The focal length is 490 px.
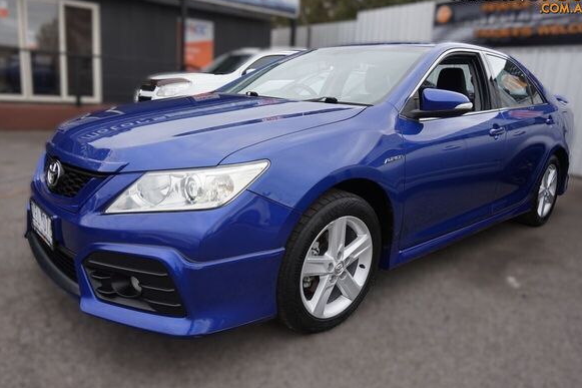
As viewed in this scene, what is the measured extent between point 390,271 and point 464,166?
0.82 meters

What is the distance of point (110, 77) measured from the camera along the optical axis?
10.5 metres

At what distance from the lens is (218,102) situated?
9.14 feet

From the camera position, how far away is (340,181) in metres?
2.25

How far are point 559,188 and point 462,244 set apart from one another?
1427 millimetres

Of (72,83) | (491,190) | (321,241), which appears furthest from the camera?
(72,83)

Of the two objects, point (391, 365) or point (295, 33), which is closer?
point (391, 365)

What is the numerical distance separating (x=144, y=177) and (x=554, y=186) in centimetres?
386

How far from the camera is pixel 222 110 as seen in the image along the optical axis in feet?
8.26

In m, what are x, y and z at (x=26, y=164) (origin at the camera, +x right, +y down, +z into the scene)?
(-3.30, -0.36, 6.08)

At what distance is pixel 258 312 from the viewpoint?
2094 mm

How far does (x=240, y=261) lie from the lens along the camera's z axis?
1958 mm

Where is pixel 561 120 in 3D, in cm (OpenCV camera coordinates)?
(229, -62, 417)

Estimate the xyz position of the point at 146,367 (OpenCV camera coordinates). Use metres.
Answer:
(-0.62, 0.75, 2.12)

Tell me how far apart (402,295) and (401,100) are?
1124 millimetres

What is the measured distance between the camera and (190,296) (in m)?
1.89

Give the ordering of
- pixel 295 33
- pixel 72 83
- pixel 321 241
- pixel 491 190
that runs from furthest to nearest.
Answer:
pixel 295 33, pixel 72 83, pixel 491 190, pixel 321 241

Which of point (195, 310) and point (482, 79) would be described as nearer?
point (195, 310)

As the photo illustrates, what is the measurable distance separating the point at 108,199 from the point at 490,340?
190 centimetres

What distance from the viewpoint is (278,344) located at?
233 centimetres

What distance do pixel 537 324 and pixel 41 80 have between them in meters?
10.3

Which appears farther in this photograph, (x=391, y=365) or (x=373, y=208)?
(x=373, y=208)

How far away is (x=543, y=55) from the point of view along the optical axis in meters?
7.45
